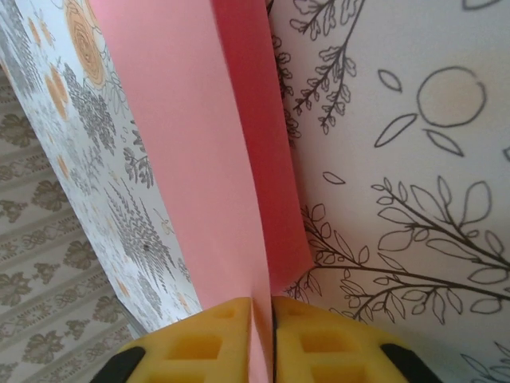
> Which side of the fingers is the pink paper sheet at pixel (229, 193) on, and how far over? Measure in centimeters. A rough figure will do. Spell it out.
One centimetre to the left.
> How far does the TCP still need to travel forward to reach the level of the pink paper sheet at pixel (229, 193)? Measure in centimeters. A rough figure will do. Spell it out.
Two centimetres.
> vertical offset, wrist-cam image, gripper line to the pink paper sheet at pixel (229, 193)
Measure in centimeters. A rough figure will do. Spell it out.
Three centimetres up.
